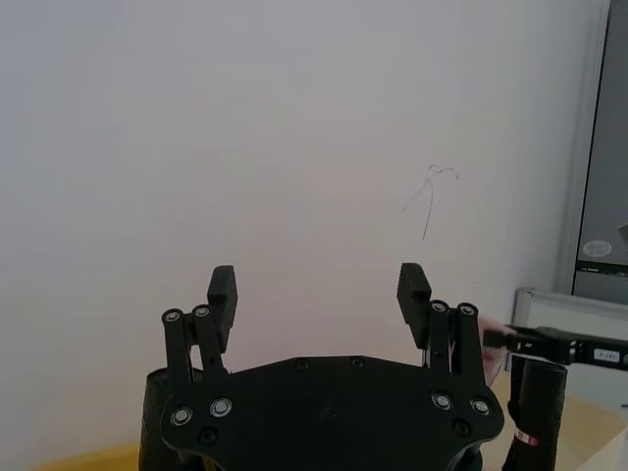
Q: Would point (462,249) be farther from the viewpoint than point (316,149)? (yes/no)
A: yes
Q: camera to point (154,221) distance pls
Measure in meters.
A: 0.407m
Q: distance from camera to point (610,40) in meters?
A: 1.093m
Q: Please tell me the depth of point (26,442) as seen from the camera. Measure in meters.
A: 0.351m
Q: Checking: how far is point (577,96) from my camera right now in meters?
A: 1.057m
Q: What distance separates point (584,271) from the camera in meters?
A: 1.086m
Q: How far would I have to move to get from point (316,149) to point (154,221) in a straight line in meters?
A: 0.241m
